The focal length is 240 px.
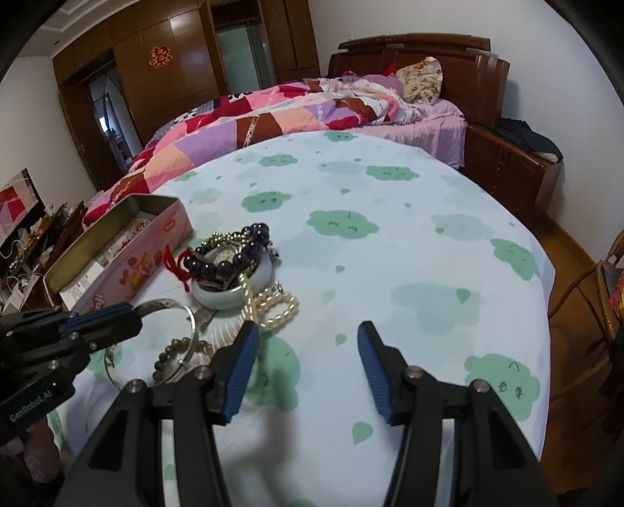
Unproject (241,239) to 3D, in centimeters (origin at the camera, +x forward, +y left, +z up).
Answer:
(20.9, 5.7, 2.4)

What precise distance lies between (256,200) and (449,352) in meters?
0.27

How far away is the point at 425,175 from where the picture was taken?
0.871 feet

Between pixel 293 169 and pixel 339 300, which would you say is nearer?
pixel 339 300

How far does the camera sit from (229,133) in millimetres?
783

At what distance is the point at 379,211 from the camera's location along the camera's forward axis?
0.768ft

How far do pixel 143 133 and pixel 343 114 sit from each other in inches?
114.23

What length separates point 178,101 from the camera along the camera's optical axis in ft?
7.27

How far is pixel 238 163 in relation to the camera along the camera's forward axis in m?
0.39

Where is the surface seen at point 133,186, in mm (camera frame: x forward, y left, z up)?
(713, 665, 310)

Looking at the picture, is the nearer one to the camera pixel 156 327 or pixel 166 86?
pixel 156 327

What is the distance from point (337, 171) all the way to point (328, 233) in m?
0.13

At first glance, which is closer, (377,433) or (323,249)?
(377,433)

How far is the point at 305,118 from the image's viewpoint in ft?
2.85

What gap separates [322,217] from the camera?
0.24 meters

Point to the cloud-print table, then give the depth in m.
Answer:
[390, 254], 0.193 m

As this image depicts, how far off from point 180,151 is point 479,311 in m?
0.97

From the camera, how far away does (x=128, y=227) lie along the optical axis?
0.30m
